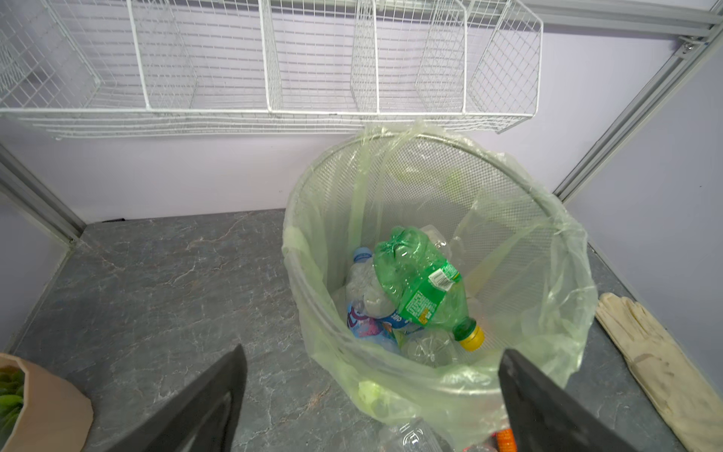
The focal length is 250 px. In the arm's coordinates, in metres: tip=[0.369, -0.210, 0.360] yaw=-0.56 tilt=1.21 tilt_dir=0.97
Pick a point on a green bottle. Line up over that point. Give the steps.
Green bottle: pixel (423, 281)
Spot straight below the gripper: (331, 446)
Offset right in the picture ~ 0.087 m
Offset up in the picture ~ 0.125 m
Picture right, in the arm's axes = (cos(yaw), sin(yaw)) = (cos(-0.56), sin(-0.56)) = (0.847, -0.531)
Picture up, in the arm's axes = (-sin(yaw), cos(yaw)) = (0.531, 0.847)
Move = offset right * picture right + offset up * picture up = 0.087 * (0.847, -0.531) + 0.125 * (0.531, 0.847) = (0.140, 0.060) m
New position = tip + move = (0.369, -0.210) + (0.140, 0.060) = (0.509, -0.150) m
Distance to move = sqrt(0.140**2 + 0.060**2) = 0.152 m
Already lined up (within 0.02 m)? 0.152 >= 0.02, so no
